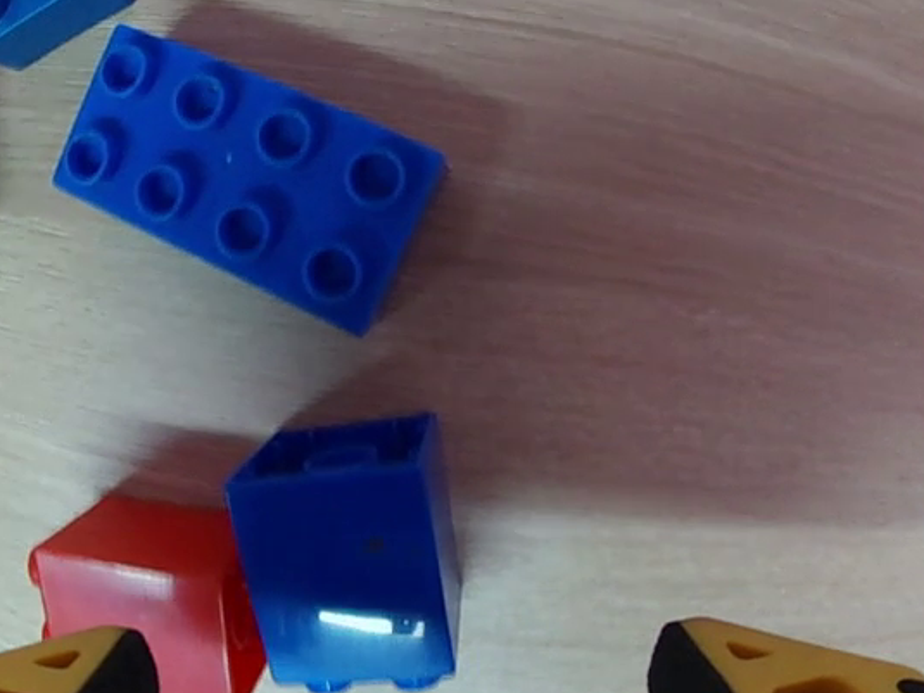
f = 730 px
(1) The small blue brick @ (349, 553): which way does the small red brick @ (142, 597) have to move to get there, right or left?
Solution: Right
(2) which way should the gripper go, right or left, to give the long blue brick @ (249, 177) more room?
Solution: Right
(3) In the image, to move the long blue brick @ (249, 177) to the small red brick @ (142, 597), is the direction down or up?
Solution: Down
(4) If someone slid the long blue brick @ (249, 177) over to the small blue brick @ (349, 553), would it travel up or down in the frame?
Solution: Down
